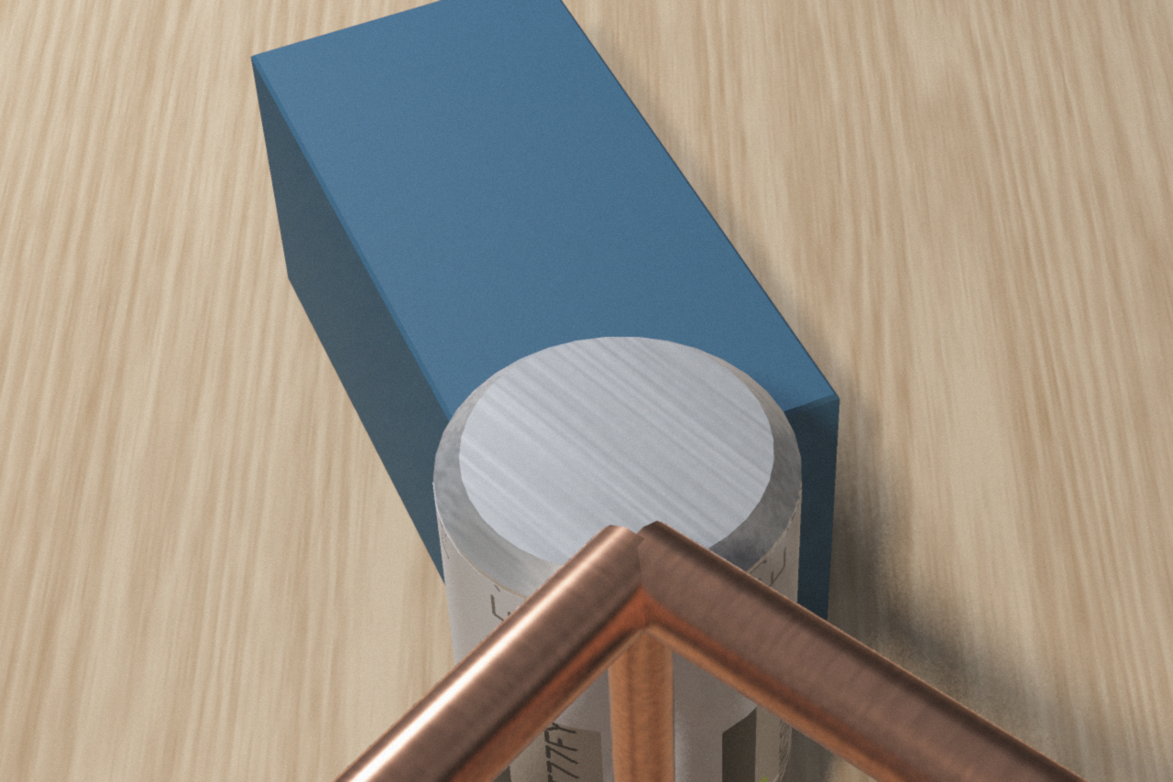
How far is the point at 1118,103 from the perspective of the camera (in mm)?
611

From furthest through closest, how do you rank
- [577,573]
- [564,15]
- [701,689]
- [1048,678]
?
1. [564,15]
2. [1048,678]
3. [701,689]
4. [577,573]

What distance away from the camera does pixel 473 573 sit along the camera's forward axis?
13.93 inches

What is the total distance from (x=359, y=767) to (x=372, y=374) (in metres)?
0.256

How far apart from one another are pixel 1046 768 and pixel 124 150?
39.8cm

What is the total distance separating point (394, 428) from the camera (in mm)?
512

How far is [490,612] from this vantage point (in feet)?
1.170

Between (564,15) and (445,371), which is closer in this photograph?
(445,371)

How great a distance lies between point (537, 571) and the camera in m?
0.347

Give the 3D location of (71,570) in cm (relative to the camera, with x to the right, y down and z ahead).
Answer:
(-10.7, 3.7, 52.2)

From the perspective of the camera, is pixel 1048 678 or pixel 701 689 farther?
pixel 1048 678

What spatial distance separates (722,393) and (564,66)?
17.3cm

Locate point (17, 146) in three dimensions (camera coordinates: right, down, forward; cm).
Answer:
(-13.9, -6.0, 61.5)

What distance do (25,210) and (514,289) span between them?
171 mm

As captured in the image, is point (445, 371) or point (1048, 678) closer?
point (445, 371)

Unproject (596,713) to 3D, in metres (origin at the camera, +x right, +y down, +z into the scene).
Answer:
(0.001, 0.046, 0.362)

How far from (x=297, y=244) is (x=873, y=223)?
134mm

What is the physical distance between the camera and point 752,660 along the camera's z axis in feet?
0.899

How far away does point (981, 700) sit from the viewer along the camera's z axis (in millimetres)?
492

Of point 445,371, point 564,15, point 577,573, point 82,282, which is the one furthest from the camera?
point 82,282

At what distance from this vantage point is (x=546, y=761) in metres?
0.375

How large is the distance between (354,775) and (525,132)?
0.263 m

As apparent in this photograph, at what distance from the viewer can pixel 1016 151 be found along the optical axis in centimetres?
60.1
